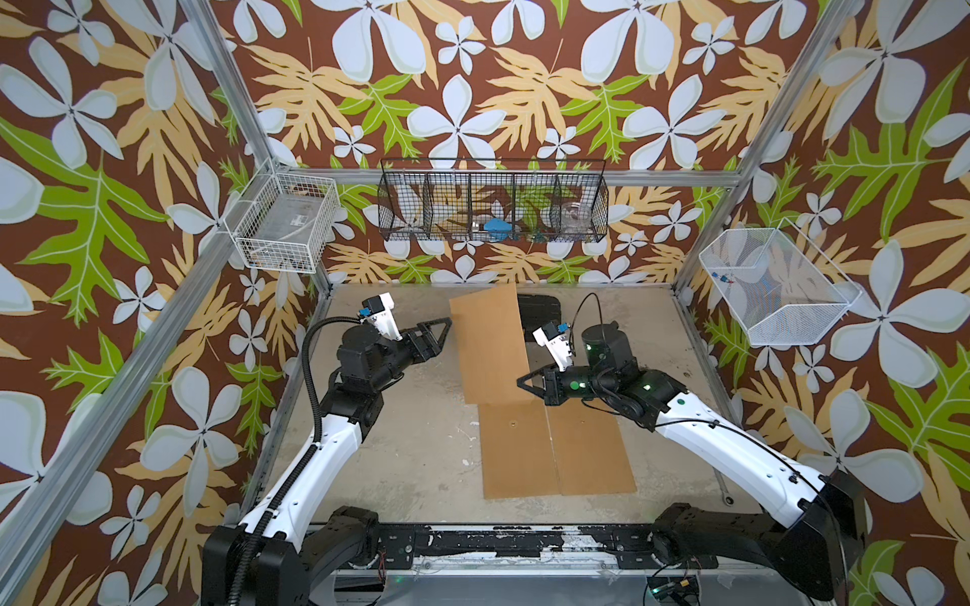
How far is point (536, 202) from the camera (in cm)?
99.1
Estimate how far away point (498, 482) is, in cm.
84.5
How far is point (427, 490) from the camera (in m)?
0.836
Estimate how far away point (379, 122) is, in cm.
85.9
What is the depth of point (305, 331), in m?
1.162
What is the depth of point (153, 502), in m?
0.605
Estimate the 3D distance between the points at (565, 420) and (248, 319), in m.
0.807
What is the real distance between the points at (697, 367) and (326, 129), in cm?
115.1
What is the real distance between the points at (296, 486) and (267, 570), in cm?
9.1
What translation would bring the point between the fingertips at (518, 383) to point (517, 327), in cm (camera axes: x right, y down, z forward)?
-0.3, -11.1, -0.8
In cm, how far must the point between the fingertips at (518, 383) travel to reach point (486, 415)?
25.2
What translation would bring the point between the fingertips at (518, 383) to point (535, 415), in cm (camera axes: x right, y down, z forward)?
6.4, 11.7, 21.7
